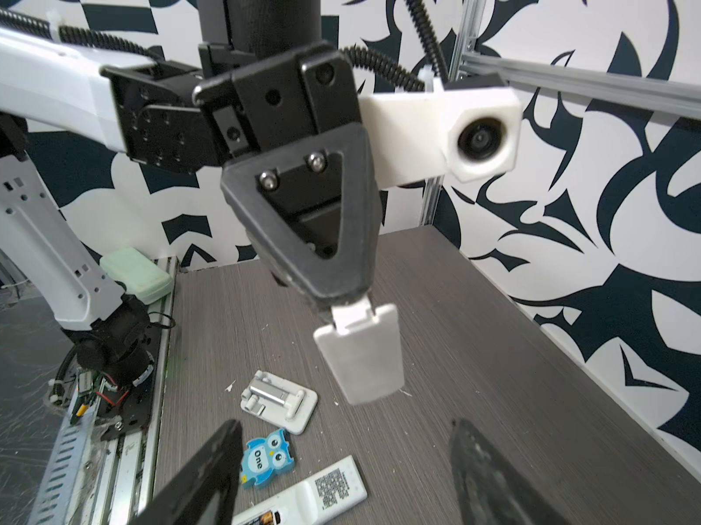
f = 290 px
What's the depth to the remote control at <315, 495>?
From the viewpoint of this photo, the remote control at <315, 495> is 36.3 cm away.
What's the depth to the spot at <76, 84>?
From the viewpoint of this photo, the spot at <76, 84> is 18.9 cm away.
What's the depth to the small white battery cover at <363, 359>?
From the viewpoint of this photo, the small white battery cover at <363, 359> is 9.2 cm away.
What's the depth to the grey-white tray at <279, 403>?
From the viewpoint of this photo, the grey-white tray at <279, 403> is 44.8 cm away.
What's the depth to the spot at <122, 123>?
From the viewpoint of this photo, the spot at <122, 123> is 19.4 cm away.
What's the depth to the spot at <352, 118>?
From the viewpoint of this photo, the spot at <352, 118> is 13.0 cm away.
